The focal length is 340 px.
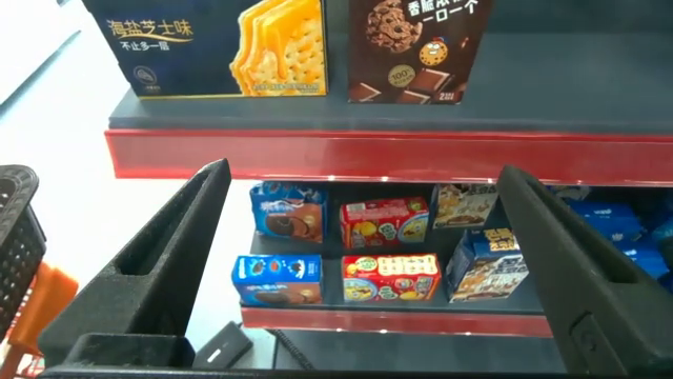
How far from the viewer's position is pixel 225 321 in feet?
3.368

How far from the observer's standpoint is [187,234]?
0.094 meters

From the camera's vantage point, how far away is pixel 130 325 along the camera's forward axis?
6.8 cm

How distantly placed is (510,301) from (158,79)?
58.7cm

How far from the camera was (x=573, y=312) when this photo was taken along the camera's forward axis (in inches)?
3.38

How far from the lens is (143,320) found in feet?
0.235

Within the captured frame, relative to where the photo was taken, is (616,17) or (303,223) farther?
(303,223)

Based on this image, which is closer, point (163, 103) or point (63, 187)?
point (163, 103)

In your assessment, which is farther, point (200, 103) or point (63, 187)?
point (63, 187)

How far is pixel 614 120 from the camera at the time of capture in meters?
0.251

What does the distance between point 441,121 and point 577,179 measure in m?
0.119

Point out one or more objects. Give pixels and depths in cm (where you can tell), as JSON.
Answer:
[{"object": "black mesh basket", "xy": [17, 241]}, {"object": "cookie box", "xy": [416, 47], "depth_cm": 23.4}]

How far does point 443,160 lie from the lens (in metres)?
0.264

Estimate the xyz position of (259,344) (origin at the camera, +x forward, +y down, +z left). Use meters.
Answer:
(0.964, 0.425, 0.218)

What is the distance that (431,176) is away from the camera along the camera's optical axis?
10.71 inches

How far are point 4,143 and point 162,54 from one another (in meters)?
1.916

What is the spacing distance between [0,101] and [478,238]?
90.16 inches

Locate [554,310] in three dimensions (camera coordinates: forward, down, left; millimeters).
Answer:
(94, 32, -60)
